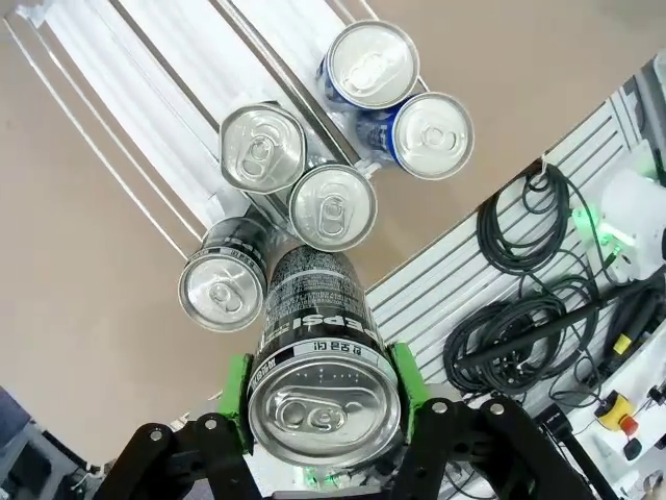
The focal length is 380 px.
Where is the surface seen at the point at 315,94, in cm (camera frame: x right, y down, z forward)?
(-1.3, -14.1, 31.4)

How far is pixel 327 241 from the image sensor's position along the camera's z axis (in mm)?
222

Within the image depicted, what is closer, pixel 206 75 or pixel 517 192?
pixel 206 75

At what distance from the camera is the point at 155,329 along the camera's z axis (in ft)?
1.284

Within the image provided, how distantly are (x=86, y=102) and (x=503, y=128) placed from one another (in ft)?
1.382

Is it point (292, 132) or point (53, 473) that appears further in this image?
point (53, 473)

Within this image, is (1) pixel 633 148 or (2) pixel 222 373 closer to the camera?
(2) pixel 222 373

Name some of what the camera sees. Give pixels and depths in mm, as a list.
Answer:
- racked cans (330,205): 215 mm

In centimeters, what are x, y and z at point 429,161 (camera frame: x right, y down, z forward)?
(5.8, -5.4, 21.0)

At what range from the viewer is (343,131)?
32.9 cm

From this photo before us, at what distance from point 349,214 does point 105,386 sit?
1.373ft

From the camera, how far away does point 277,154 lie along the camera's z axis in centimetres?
20.1

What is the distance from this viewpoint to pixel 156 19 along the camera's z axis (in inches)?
10.75

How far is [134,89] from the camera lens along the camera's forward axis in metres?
0.294

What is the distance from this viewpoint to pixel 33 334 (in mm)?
383

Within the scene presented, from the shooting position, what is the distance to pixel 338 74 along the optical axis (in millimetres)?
189

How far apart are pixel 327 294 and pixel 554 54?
37.1 cm

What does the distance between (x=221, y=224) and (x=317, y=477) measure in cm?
54.8
